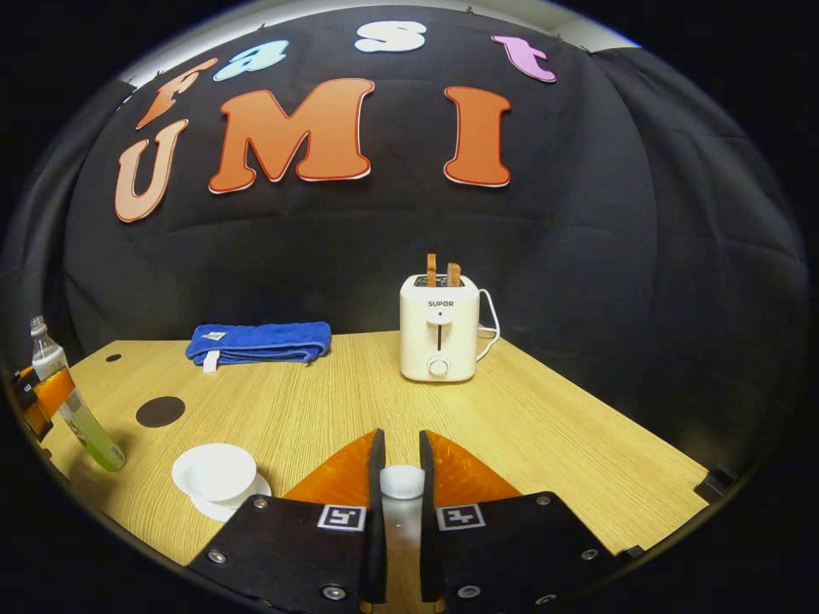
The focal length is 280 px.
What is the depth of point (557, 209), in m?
0.59
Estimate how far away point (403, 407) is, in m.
0.38
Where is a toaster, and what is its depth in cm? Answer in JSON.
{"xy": [439, 310], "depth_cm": 40.1}
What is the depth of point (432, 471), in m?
0.09
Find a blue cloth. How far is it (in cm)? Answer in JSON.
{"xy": [294, 342], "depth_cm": 56.4}
